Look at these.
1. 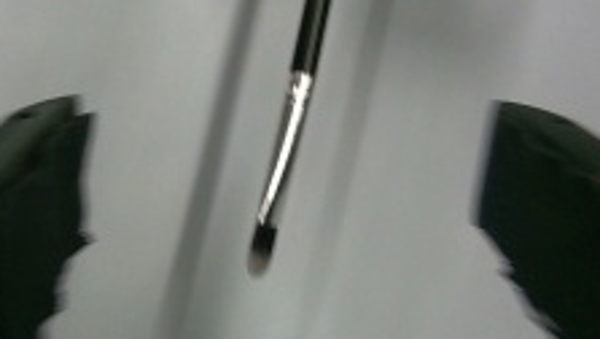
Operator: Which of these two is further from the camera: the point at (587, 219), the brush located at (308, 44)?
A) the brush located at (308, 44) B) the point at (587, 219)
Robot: A)
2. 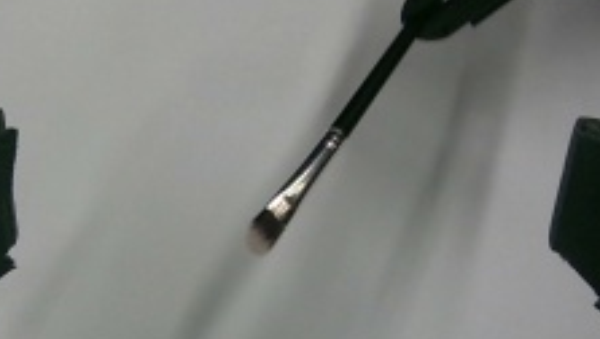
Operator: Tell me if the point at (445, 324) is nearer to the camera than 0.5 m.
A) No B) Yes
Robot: B)
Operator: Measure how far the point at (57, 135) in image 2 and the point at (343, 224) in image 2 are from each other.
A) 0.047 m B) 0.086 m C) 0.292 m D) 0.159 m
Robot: D)
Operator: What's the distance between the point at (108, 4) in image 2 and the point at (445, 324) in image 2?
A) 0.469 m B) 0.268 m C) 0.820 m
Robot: B)
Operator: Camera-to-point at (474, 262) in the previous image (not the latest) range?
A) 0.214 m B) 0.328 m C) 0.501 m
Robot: A)
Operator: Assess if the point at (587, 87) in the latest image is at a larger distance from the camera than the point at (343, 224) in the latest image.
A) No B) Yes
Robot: B)
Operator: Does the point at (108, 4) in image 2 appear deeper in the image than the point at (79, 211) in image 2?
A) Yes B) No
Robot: A)
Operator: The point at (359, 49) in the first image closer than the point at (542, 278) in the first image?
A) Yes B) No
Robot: B)
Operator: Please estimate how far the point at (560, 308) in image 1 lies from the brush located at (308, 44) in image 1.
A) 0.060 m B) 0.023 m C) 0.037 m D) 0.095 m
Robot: D)
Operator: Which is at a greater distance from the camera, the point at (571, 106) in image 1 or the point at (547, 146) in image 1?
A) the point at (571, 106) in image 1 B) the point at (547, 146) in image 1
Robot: A)
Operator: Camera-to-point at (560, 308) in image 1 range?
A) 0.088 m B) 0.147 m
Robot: A)
